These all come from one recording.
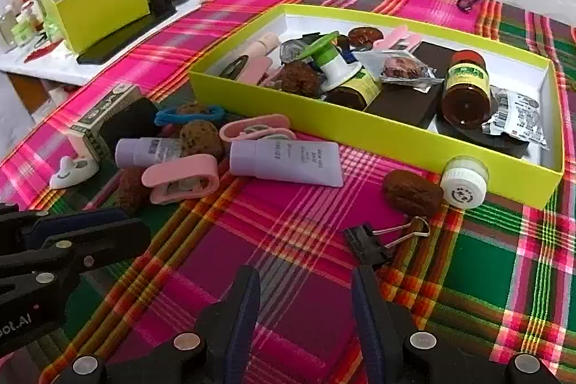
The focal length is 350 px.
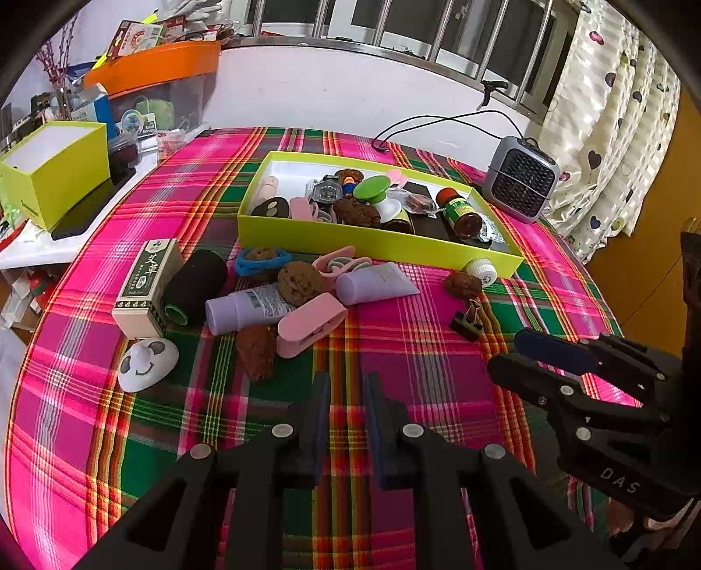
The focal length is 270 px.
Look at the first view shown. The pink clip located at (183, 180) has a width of 2.7 cm.
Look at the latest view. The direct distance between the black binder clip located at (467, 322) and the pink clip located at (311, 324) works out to 12.6 cm.
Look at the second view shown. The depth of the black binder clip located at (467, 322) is 20.0 cm.
